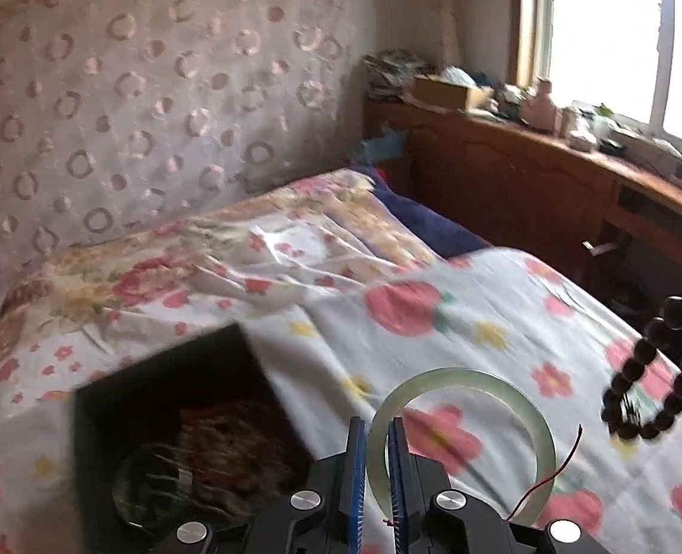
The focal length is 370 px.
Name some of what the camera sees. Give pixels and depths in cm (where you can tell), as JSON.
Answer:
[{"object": "pale green bangle", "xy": [509, 398]}, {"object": "bed", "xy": [498, 314], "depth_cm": 30.7}, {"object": "thin red thread", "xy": [569, 456]}, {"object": "black open box", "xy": [103, 427], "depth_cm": 19.2}]

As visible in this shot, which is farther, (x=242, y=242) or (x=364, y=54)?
(x=364, y=54)

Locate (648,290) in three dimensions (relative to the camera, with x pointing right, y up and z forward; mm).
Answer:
(1218, 3, 1092)

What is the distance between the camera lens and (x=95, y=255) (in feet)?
3.414

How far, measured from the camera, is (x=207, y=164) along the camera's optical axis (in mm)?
1817

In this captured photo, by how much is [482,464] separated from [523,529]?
147mm

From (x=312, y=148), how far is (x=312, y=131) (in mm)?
100

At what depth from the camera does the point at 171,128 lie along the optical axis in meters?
1.622

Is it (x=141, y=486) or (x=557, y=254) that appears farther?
(x=557, y=254)

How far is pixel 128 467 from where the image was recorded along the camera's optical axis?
18.8 centimetres

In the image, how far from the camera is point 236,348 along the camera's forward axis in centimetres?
22.4

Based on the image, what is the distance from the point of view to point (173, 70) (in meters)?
1.474

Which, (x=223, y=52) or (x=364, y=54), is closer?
(x=223, y=52)

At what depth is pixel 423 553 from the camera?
0.059 meters

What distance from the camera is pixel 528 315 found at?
0.305 m

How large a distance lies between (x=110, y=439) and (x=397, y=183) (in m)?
1.783

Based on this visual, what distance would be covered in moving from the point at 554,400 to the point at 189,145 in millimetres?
1932

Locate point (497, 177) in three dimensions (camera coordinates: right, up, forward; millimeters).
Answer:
(639, 439, 1409)
